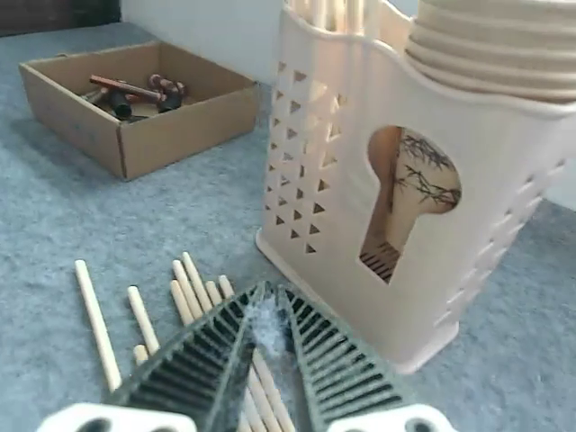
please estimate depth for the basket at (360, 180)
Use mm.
191 millimeters
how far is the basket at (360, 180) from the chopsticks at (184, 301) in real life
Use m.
0.123 meters
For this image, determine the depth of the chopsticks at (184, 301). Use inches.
9.2 inches
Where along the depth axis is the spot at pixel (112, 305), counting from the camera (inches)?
9.1 inches
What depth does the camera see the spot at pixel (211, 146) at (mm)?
374 millimeters
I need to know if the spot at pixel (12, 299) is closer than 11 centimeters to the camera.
no
